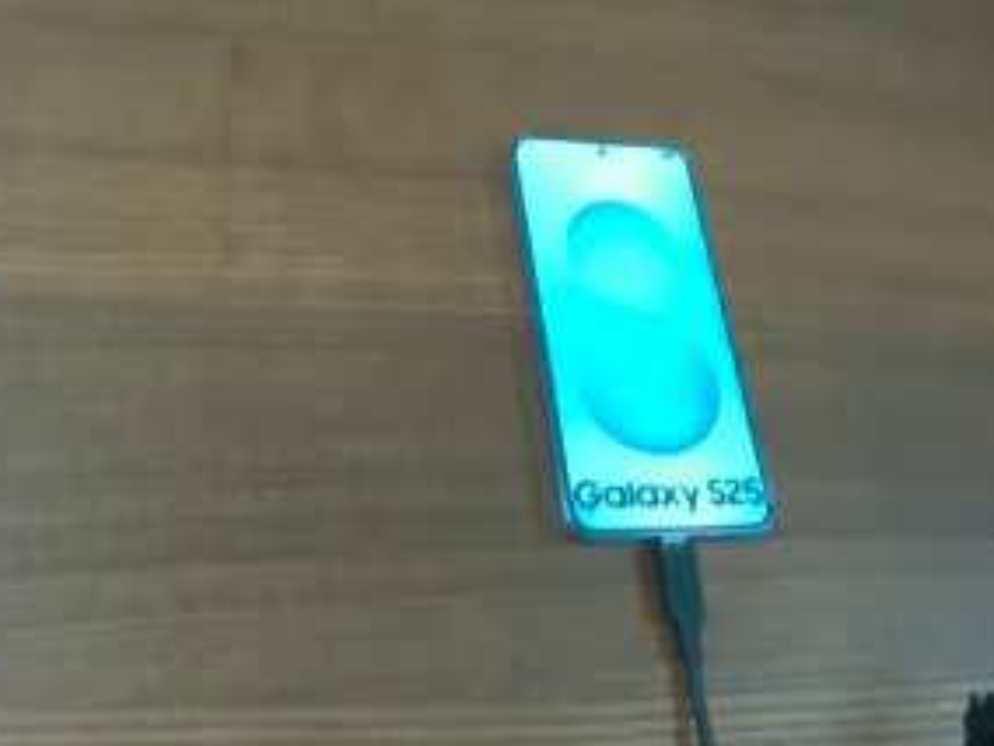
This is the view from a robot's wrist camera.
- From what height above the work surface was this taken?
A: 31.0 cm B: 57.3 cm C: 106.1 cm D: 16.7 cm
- A
